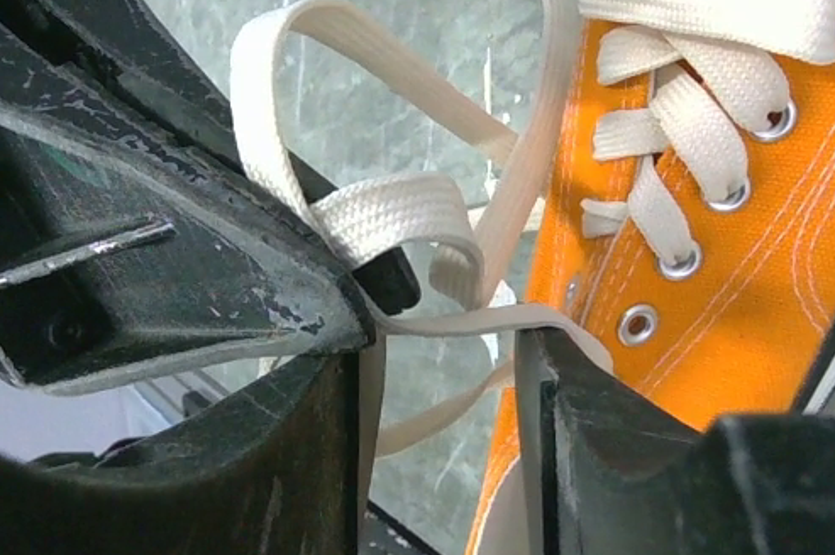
Query: When the gripper slides sideways to push the shoe near (x=779, y=112), which side of the gripper leads, left or right, from the camera's view?
Result: right
Query: Put a dot at the midpoint of the shoe near (x=779, y=112) and the lowest eyelet near (x=641, y=318): is the lowest eyelet near (x=641, y=318) to the dot's right or left?
Result: left
Query: Sorting the lowest eyelet near (x=641, y=318) and the shoe near (x=779, y=112) by pixel row counted from the top, largest first, which ends up first in the list: the shoe near (x=779, y=112) or the lowest eyelet near (x=641, y=318)?
Result: the lowest eyelet
